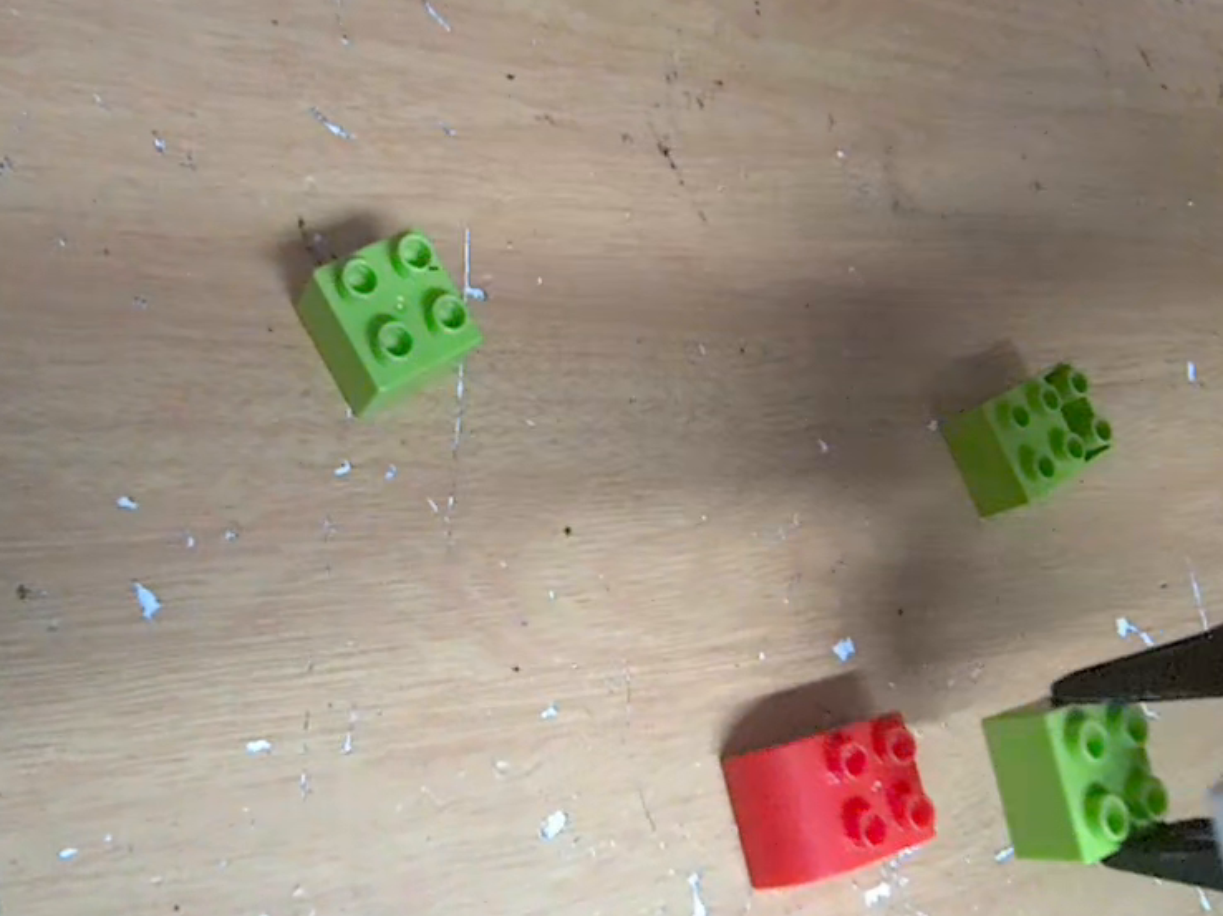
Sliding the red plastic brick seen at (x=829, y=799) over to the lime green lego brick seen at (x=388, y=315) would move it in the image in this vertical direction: up.
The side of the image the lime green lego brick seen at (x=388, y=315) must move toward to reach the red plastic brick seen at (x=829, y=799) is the right.
